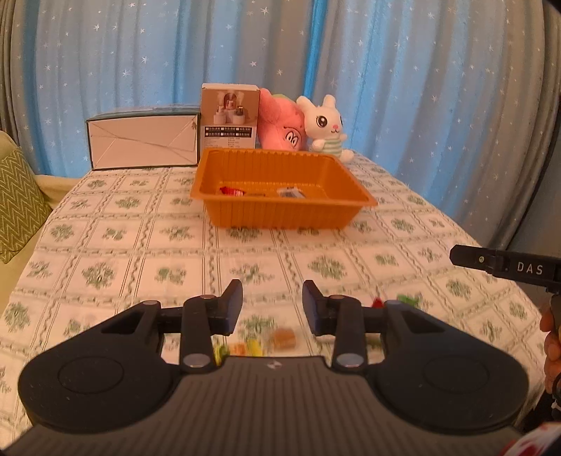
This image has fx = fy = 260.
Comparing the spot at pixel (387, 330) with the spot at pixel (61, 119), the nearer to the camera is the spot at pixel (387, 330).
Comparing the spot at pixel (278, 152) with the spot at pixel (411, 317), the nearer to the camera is the spot at pixel (411, 317).
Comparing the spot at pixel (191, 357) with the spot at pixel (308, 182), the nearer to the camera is the spot at pixel (191, 357).
